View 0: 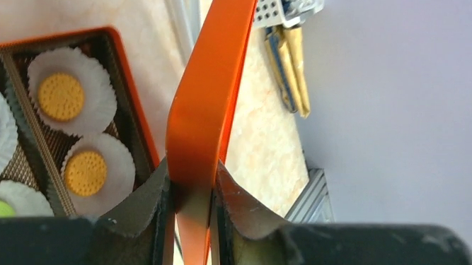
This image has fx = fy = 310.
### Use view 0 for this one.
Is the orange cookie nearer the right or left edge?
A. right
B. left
B

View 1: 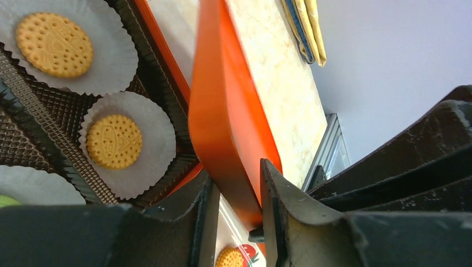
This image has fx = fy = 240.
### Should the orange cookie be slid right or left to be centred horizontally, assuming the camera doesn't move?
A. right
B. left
A

